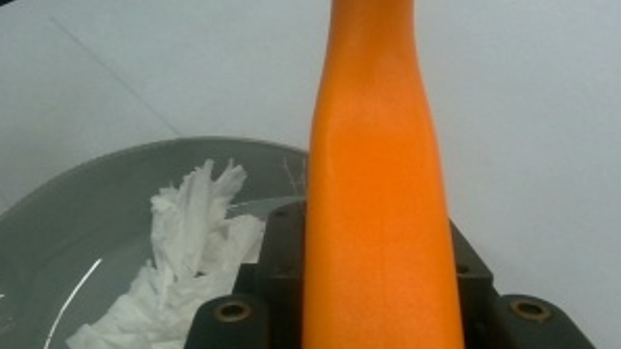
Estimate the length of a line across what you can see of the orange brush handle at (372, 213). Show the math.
True span ≈ 2.4 cm
Edge pixels: (308, 213), (446, 213)
Span in the image = 446 - 308 = 138 px
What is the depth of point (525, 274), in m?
0.186
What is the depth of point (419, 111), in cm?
8.7
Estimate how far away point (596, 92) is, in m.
0.240
